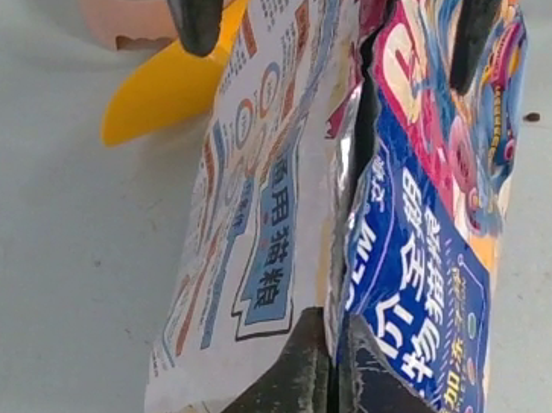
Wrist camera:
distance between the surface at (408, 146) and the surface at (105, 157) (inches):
14.1
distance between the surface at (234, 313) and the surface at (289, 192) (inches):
1.6
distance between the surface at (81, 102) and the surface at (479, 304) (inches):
15.1
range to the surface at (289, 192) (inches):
7.1
